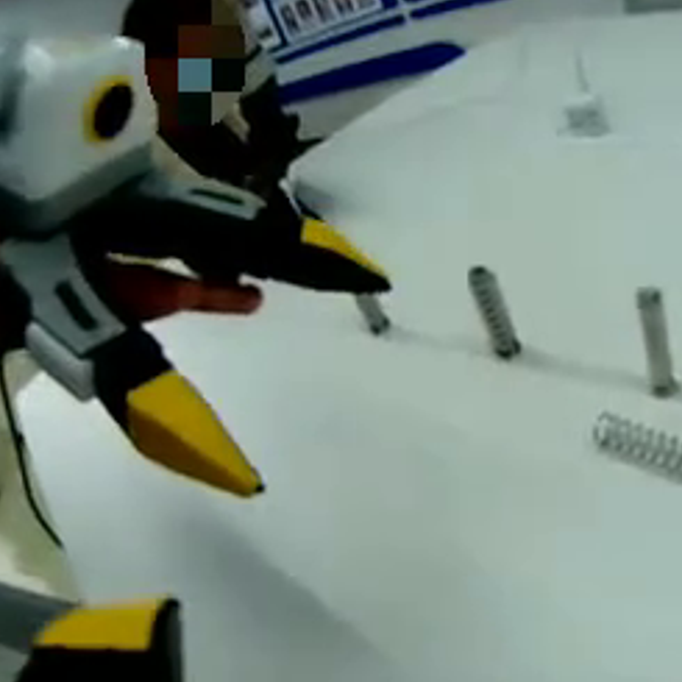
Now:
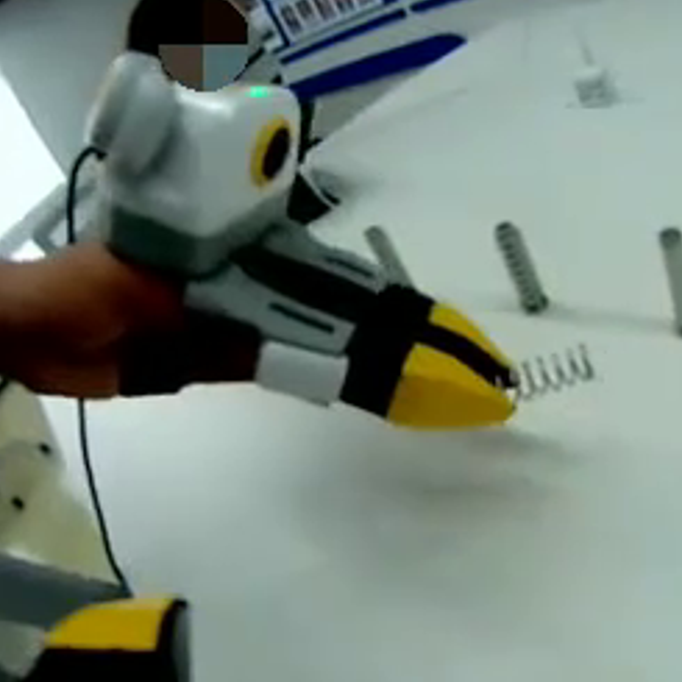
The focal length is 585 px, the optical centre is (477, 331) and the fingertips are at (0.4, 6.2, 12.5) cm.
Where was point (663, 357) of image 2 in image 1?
[637, 411]
